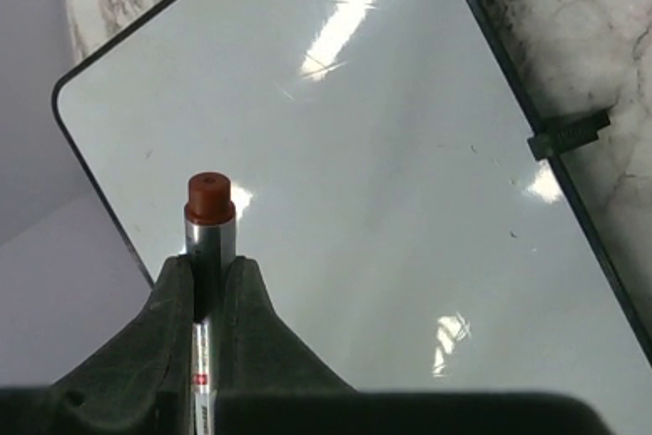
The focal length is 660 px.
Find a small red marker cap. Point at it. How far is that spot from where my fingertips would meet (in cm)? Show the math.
Where the fingertips would meet: pixel (219, 274), depth ≈ 14.9 cm
Small red marker cap: pixel (211, 208), depth ≈ 13.2 cm
Ahead = object depth - fingertip depth = 13.2 - 14.9 = -1.7 cm
Right of the fingertips ≈ -0.1 cm
Down from the fingertips ≈ -1.6 cm
Straight-line distance = √(ahead² + right² + down²) = √((-1.7)² + (-0.1)² + (-1.6)²) = 2.3 cm
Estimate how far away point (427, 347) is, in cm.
41.1
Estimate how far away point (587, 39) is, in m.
0.323
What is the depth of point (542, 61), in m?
0.348
